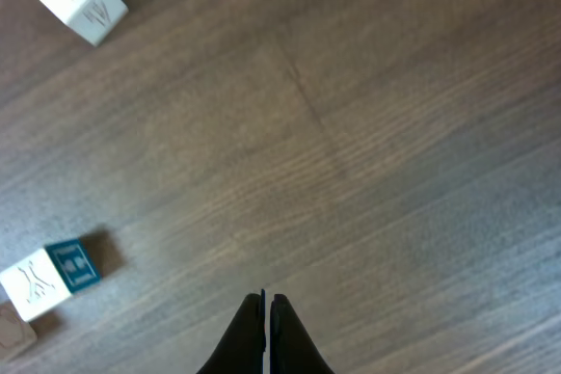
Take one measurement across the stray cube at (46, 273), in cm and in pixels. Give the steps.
True size ≈ 2.8 cm
Edges: (35, 253), (62, 300)
Size in pixels = sqrt((62 - 35)^2 + (300 - 253)^2) = 54 px
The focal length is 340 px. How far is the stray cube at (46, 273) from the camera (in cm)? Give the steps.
Distance from the camera = focal length * true size / size in pixels = 340 * 2.8 / 54 = 17.6 cm
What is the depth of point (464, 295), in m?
0.19
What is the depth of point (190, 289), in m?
0.20
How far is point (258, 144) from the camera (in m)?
0.20
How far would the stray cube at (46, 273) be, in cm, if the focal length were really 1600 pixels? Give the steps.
Distance from the camera = focal length * true size / size in pixels = 1600 * 2.8 / 54 = 83.0 cm
